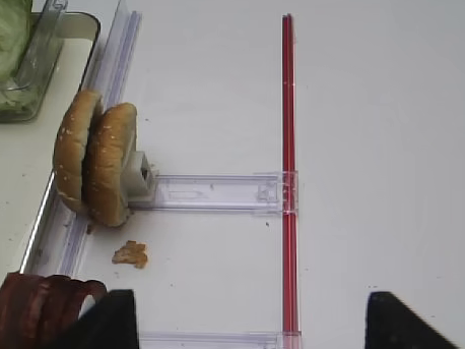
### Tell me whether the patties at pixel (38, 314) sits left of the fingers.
Yes.

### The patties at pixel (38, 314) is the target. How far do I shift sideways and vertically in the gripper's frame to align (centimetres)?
11.2 centimetres left, 8.3 centimetres down.

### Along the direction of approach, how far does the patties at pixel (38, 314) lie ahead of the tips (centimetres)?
Roughly 12.3 centimetres.

